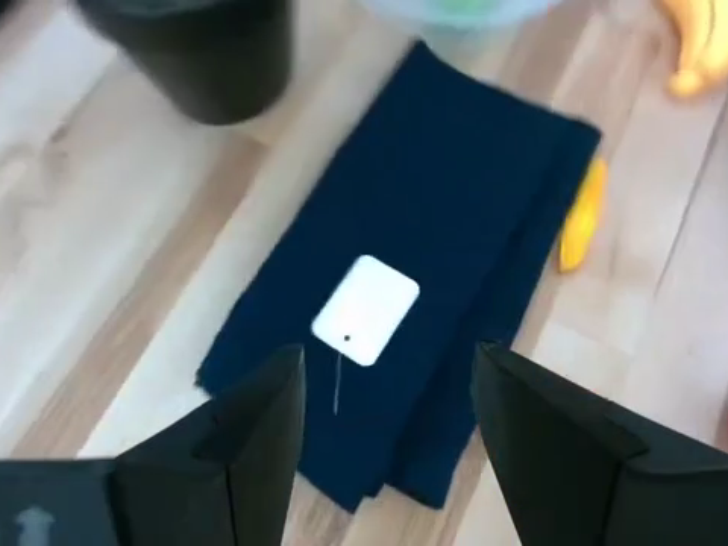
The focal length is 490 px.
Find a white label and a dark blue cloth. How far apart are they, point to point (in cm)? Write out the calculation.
White label: at (366, 308), depth ≈ 24.3 cm
Dark blue cloth: at (419, 226), depth ≈ 25.7 cm
Gap in the image plane ≈ 5.1 cm
Depth gap = 25.7 - 24.3 = 1.4 cm
Total distance = √(gap in the image plane² + depth gap²) = √(5.1² + 1.4²) = 5.3 cm
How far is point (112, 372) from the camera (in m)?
0.252
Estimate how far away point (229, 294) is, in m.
0.262
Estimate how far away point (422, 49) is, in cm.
29.1
